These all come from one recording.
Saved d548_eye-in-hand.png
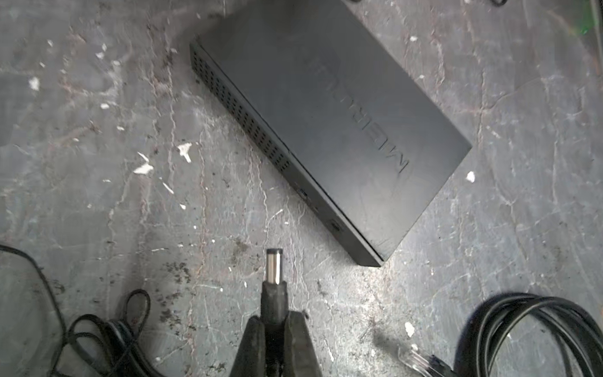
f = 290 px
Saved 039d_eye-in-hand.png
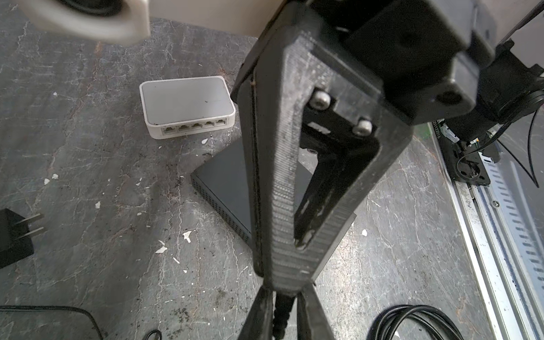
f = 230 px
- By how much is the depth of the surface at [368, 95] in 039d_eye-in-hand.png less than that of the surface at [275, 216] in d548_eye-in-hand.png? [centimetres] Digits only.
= 9.5
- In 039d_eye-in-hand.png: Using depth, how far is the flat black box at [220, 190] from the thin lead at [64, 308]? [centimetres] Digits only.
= 14.7
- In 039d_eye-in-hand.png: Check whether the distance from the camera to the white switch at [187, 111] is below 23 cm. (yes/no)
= no
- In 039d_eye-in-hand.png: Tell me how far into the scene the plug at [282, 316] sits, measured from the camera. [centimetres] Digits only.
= 7.9
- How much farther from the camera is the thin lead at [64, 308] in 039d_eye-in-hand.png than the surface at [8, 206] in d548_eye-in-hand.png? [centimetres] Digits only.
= 5.7
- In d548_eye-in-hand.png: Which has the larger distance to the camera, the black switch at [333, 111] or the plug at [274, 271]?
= black switch
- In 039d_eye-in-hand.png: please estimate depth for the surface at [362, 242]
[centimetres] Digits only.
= 27.1
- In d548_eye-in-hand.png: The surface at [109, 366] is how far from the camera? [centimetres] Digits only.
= 13.8
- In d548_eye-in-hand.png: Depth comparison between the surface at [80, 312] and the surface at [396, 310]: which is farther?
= surface at [396, 310]
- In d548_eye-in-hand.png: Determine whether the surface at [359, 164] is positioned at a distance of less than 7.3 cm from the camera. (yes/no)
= no
